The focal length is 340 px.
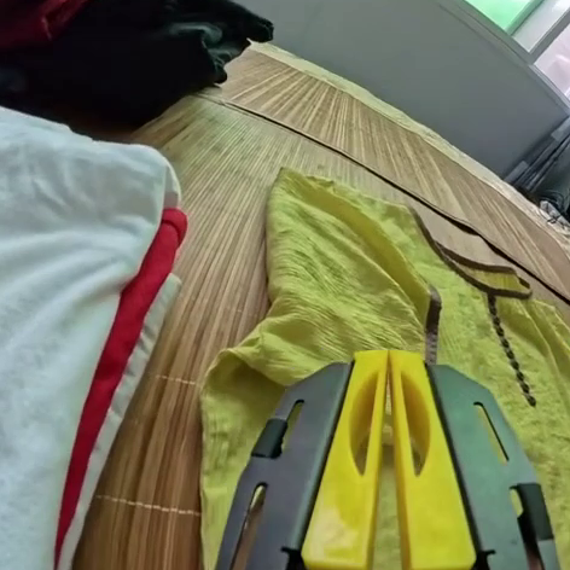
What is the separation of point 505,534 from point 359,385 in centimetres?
6.0

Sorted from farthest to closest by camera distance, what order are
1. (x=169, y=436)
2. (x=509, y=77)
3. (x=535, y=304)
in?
1. (x=509, y=77)
2. (x=535, y=304)
3. (x=169, y=436)

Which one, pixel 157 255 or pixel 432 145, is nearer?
pixel 157 255

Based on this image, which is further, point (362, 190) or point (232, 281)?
point (362, 190)

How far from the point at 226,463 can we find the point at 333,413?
0.131m

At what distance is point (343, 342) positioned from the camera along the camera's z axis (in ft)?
0.881

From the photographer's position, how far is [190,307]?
0.892 feet

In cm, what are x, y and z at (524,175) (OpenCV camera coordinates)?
(189.8, -103.1, 232.8)

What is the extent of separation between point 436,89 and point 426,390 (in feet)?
8.866

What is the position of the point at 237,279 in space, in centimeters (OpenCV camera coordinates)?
(-4.3, -0.6, 31.2)

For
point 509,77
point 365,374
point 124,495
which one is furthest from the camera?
point 509,77

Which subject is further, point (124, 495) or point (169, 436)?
point (169, 436)

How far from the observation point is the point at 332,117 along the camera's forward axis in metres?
0.845

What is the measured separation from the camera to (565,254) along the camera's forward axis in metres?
1.248

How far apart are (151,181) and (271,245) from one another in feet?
0.460

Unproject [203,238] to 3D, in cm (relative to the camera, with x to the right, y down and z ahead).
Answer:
(-7.9, -4.6, 33.5)

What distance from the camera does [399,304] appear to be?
343 millimetres

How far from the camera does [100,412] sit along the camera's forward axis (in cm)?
15.4

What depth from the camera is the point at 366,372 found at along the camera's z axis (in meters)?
0.106

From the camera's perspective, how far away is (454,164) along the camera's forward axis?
3.981 ft

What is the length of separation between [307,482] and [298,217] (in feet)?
1.125

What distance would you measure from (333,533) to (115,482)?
162mm

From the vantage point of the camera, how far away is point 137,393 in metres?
0.208
